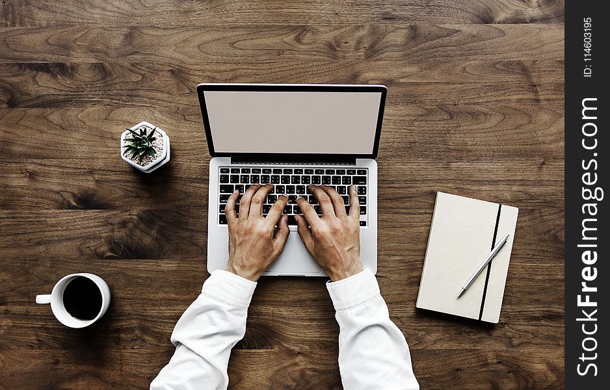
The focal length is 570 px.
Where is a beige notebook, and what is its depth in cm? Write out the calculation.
Location: (464, 257)
Endpoints: (457, 314), (475, 199)
Span in the image = sqrt((475 - 457)**2 + (314 - 199)**2) = 116 px
Real span ~ 21.8 cm
Distance = focal length * real span / span in the image = 570 * 21.8 / 116 = 107.1 cm
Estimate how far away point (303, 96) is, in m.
0.95
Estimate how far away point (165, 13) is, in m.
1.13
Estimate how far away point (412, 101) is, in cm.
111.4
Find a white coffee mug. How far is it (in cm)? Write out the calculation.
Location: (60, 300)
Endpoints: (36, 302), (109, 294)
Span in the image = sqrt((109 - 36)**2 + (302 - 294)**2) = 73 px
Real span ~ 13.0 cm
Distance = focal length * real span / span in the image = 570 * 13.0 / 73 = 101.5 cm
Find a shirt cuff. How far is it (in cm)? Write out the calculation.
Location: (229, 288)
Endpoints: (203, 283), (251, 295)
Span in the image = sqrt((251 - 203)**2 + (295 - 283)**2) = 49 px
Real span ~ 8.8 cm
Distance = focal length * real span / span in the image = 570 * 8.8 / 49 = 102.4 cm
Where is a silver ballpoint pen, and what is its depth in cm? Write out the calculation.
Location: (484, 263)
Endpoints: (458, 297), (508, 234)
Span in the image = sqrt((508 - 458)**2 + (297 - 234)**2) = 80 px
Real span ~ 15.0 cm
Distance = focal length * real span / span in the image = 570 * 15.0 / 80 = 106.9 cm
